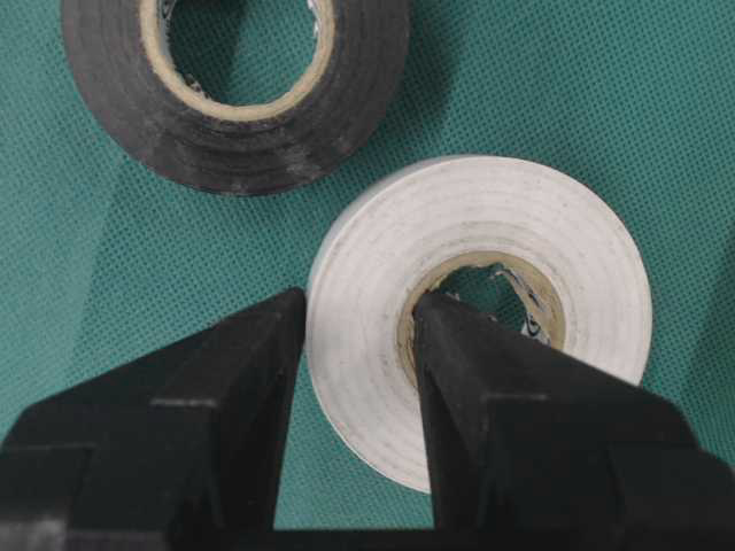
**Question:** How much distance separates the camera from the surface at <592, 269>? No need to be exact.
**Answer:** approximately 154 millimeters

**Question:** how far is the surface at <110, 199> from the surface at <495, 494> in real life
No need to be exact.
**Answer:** approximately 112 millimeters

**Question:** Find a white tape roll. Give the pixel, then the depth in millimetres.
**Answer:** <505, 219>, 149 millimeters

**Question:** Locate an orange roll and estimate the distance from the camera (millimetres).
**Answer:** can't see any orange roll

